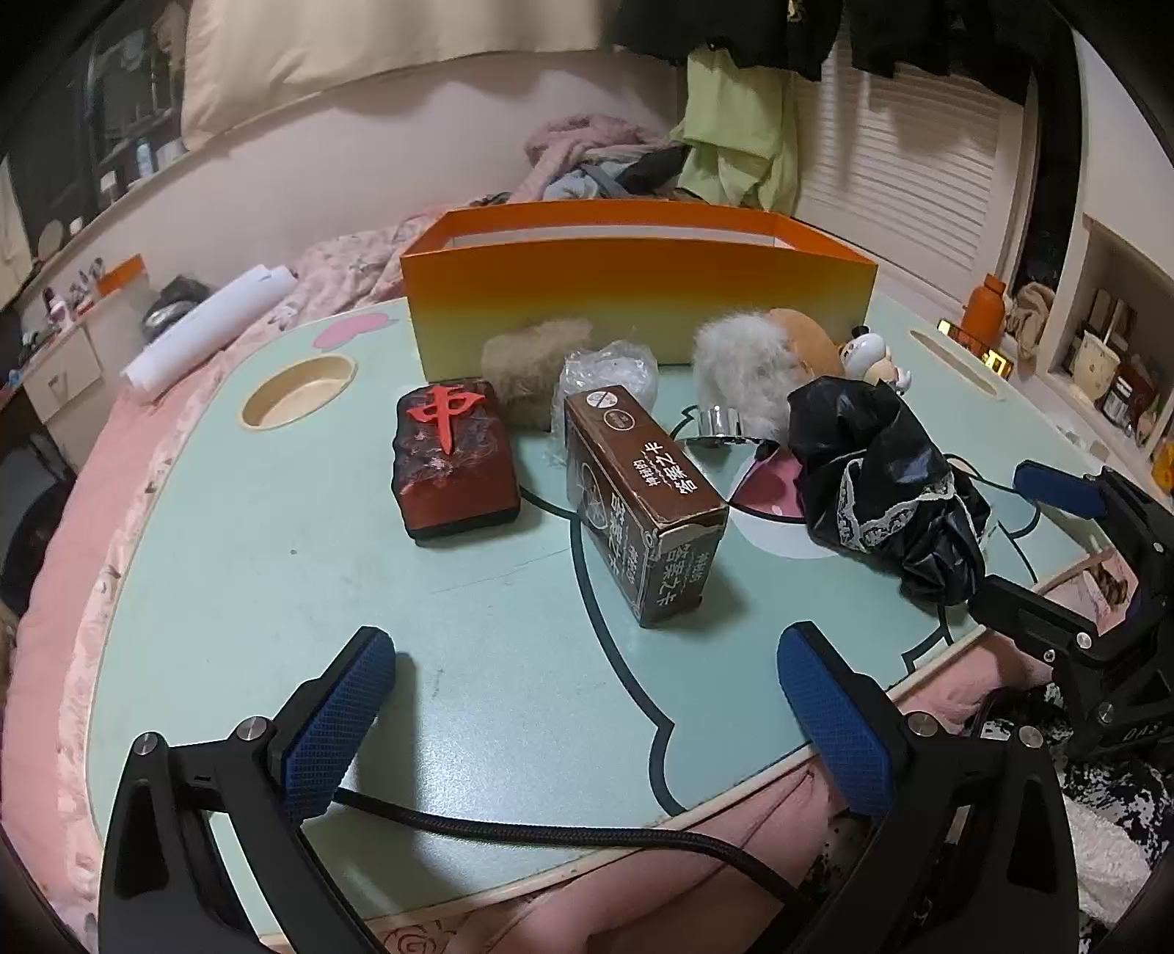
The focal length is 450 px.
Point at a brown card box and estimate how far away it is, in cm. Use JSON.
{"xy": [654, 518], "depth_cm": 10.5}
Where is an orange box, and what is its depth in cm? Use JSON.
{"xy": [650, 269], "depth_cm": 19.0}
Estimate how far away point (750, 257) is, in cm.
18.8
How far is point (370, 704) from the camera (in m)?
0.097
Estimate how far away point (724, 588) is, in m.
0.136
